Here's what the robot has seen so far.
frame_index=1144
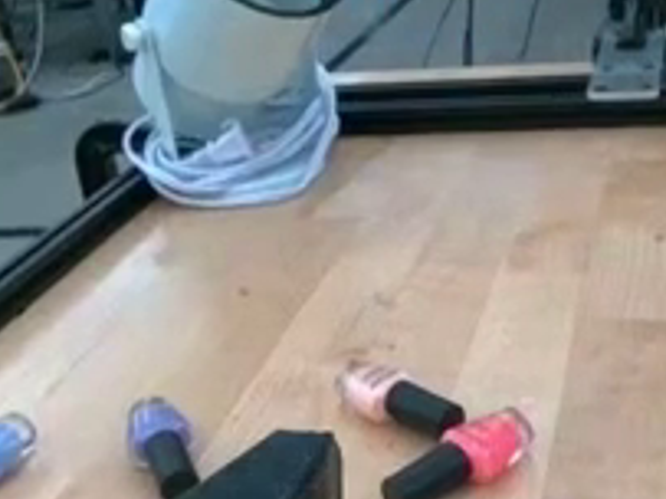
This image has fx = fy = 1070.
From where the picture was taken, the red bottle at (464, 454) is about 38.9 cm away.
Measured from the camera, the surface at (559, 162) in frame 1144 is 69.3 cm away.
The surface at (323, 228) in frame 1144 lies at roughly 65.0 cm from the camera.
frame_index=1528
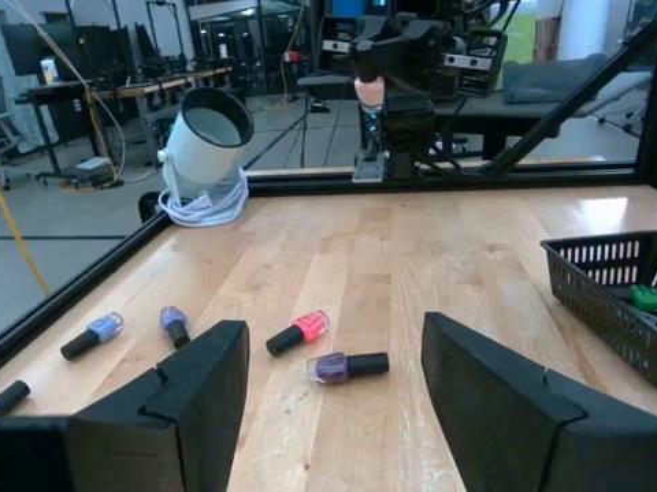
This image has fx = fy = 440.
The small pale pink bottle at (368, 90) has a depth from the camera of 41.6 cm.
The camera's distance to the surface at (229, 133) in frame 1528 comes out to 67.6 cm.
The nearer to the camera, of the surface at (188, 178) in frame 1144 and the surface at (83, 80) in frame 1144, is the surface at (188, 178) in frame 1144.
